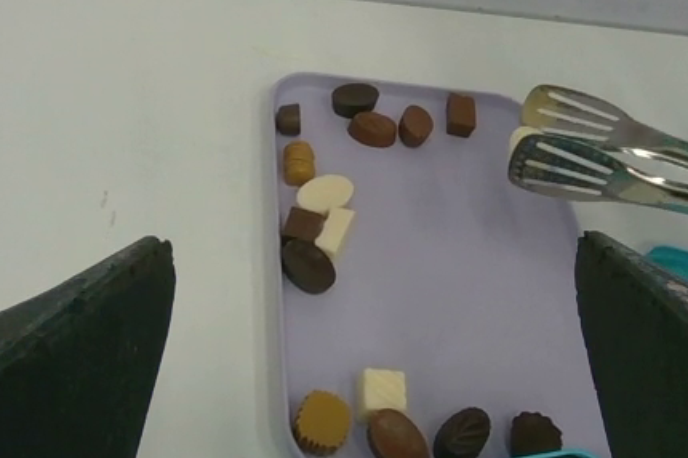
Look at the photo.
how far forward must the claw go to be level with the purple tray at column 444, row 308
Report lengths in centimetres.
I'd say 12.3 centimetres.
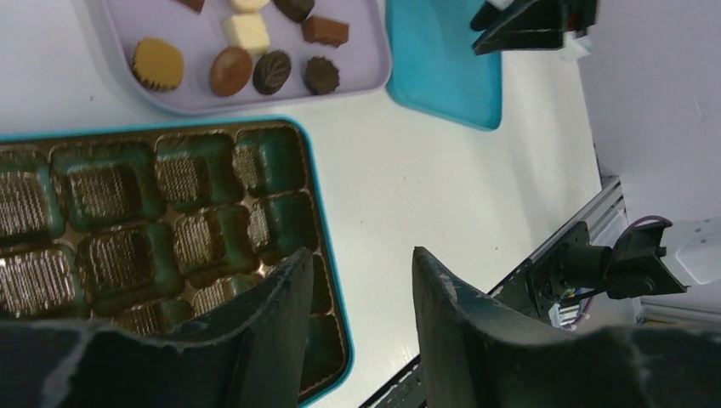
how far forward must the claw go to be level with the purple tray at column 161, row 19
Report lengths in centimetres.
I'd say 16.2 centimetres.
